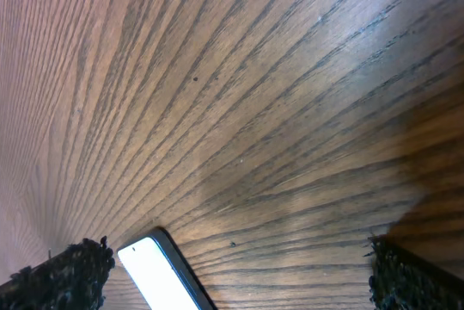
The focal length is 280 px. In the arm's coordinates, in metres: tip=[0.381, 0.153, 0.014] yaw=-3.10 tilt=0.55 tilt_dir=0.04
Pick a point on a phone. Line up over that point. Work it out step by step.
Phone: pixel (151, 258)
Going straight down, the gripper lands at: (281, 213)
Error right in the image ~ -0.084 m
Error up in the image ~ -0.066 m
Image right, in the arm's axes = (cos(yaw), sin(yaw)) = (cos(-3.10), sin(-3.10)) = (-0.999, -0.042)
Image up, in the arm's axes = (-sin(yaw), cos(yaw)) = (0.042, -0.999)
Move = error right * image right + error up * image up = -0.084 * (-0.999, -0.042) + (-0.066) * (0.042, -0.999) = (0.081, 0.069) m
Target = tip + move = (0.381, 0.153) + (0.081, 0.069) = (0.462, 0.222) m
Distance to move = sqrt(0.081**2 + 0.069**2) = 0.106 m
Lined up before moving (within 0.02 m)? 0.106 >= 0.02, so no
